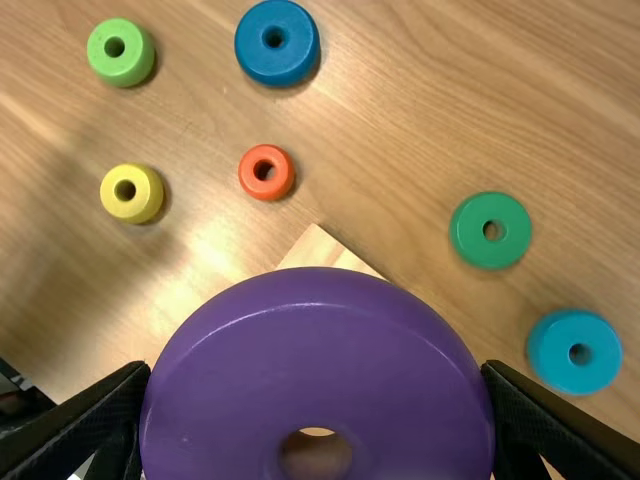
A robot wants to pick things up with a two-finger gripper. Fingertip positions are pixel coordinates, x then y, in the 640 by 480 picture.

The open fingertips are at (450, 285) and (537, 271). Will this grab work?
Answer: No

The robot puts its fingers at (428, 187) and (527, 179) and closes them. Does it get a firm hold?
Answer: No

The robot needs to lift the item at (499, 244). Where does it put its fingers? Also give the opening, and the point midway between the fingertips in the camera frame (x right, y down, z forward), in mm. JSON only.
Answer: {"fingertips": [[478, 181], [492, 281]], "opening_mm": 78, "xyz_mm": [132, -8, 297]}

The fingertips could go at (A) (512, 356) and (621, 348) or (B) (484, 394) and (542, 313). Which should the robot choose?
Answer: A

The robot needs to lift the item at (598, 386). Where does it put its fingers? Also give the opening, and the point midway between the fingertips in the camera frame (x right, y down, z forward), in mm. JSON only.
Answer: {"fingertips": [[543, 397], [588, 297]], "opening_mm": 82, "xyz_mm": [191, 80, 290]}

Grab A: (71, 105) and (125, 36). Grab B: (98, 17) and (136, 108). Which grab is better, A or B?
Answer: B

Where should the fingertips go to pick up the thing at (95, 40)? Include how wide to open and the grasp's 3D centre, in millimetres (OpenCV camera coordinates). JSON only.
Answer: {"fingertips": [[98, 92], [155, 25]], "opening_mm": 74, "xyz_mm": [-156, -153, 321]}

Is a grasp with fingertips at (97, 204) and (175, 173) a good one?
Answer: Yes

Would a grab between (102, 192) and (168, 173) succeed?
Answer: Yes

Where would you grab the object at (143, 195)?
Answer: [[127, 234], [149, 154]]

